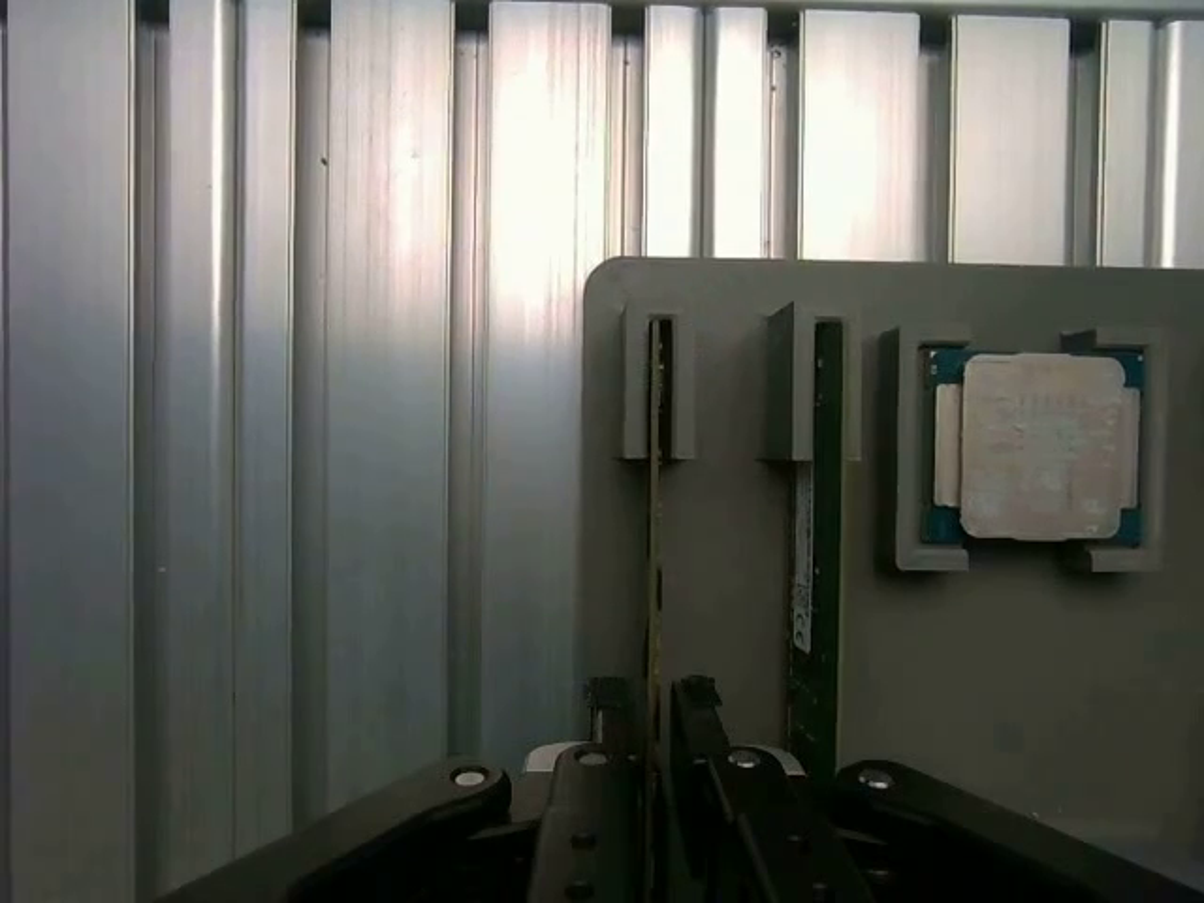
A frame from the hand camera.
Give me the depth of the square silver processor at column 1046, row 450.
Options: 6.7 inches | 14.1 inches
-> 6.7 inches
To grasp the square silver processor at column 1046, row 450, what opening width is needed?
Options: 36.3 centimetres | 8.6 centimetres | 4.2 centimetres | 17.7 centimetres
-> 4.2 centimetres
